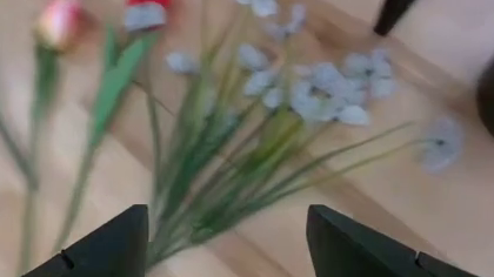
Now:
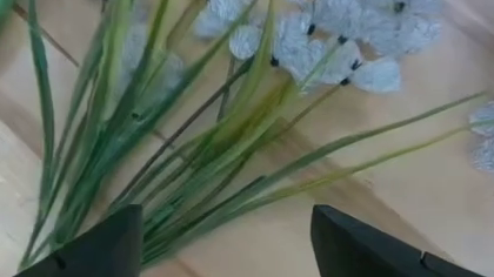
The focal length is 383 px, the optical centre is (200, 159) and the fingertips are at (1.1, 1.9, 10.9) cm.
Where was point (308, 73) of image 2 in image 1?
[311, 115]
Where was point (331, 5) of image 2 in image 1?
[324, 75]
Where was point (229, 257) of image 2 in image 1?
[268, 229]
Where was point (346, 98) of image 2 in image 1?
[336, 128]
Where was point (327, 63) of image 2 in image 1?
[322, 109]
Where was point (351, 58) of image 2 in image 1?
[337, 105]
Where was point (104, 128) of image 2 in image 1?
[189, 151]
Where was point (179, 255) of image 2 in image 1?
[236, 228]
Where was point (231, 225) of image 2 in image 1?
[268, 208]
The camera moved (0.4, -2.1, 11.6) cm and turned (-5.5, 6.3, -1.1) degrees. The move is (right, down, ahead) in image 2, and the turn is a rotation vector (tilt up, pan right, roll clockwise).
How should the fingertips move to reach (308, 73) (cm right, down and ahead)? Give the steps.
Same point in image 1: (311, 115)
Lens distortion: small
Corrected for the turn = (311, 115) rotated by (5.5, -6.3, 1.1) degrees = (269, 81)
Disparity in x = 269 - 308 = -39 px
Pixels from centre = 269 - 200 = 69 px
Depth = (focal length * move right - pixels from centre * move ahead) / disparity = (383 * 0.4 - 69 * 11.6) / (-39) = (153.2 - 800.4) / (-39) = -647.2 / (-39) = 16.6 cm
Right of the camera = (x - centre x) * depth / focal length = (308 - 200) * 16.6 / 383 = 4.7 cm
Down from the camera = (y - centre y) * depth / focal length = (73 - 159) * 16.6 / 383 = -3.7 cm
From the fingertips = (right, down, depth) - fingertips = (4.7, -3.7, 16.6) - (1.1, 1.9, 10.9) = (3.6, -5.6, 5.7) cm
Between the fingers? no
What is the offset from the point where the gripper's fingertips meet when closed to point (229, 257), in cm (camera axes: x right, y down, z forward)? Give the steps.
Same point in image 1: (268, 229)
Lens distortion: small
Corrected for the turn = (268, 229) rotated by (5.5, -6.3, 1.1) degrees = (224, 192)
Disparity in y = 192 - 257 = -65 px
Pixels from centre = 192 - 159 = 33 px
Depth = (focal length * move down - pixels from centre * move ahead) / disparity = (383 * (-2.1) - 33 * 11.6) / (-65) = (-804.3 - 382.8) / (-65) = -1187.1 / (-65) = 18.3 cm
Right of the camera = (x - centre x) * depth / focal length = (229 - 200) * 18.3 / 383 = 1.4 cm
Down from the camera = (y - centre y) * depth / focal length = (257 - 159) * 18.3 / 383 = 4.7 cm
From the fingertips = (right, down, depth) - fingertips = (1.4, 4.7, 18.3) - (1.1, 1.9, 10.9) = (0.3, 2.8, 7.4) cm
Between the fingers? no
